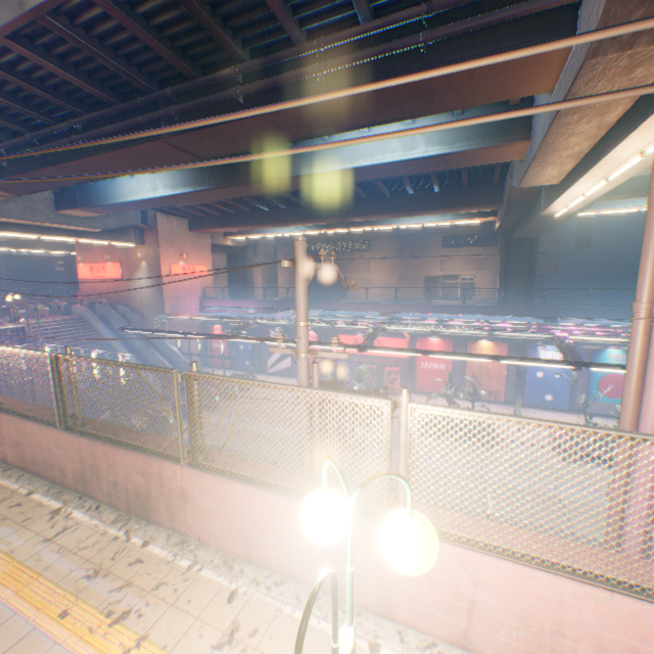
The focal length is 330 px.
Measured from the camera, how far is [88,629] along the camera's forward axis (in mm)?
3127

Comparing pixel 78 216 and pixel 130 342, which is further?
pixel 130 342

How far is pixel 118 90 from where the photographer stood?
10727 millimetres

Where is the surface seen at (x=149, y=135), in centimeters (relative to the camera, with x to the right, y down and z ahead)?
(-142, -153, 262)

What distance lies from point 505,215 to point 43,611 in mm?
24378

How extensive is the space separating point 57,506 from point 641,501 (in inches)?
308

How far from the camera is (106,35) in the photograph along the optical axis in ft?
28.1

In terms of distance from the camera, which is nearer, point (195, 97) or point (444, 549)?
point (444, 549)

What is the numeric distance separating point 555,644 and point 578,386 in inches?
959

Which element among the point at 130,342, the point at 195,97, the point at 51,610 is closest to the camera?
the point at 51,610

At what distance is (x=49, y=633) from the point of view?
310 cm

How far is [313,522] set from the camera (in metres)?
1.69

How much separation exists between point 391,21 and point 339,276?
576 cm

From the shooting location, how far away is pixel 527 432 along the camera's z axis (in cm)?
1948

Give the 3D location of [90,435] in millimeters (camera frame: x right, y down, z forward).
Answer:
(-3363, 1547, 4648)

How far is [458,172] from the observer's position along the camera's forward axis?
20188 millimetres

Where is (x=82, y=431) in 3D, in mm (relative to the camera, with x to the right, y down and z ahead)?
(-3578, 1531, 4781)

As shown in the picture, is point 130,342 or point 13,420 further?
point 130,342

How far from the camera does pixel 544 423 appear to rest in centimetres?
233

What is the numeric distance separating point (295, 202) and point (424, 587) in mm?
26399

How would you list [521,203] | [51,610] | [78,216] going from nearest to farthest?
[51,610], [521,203], [78,216]

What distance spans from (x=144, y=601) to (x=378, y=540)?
255 cm

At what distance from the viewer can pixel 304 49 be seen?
26.7ft
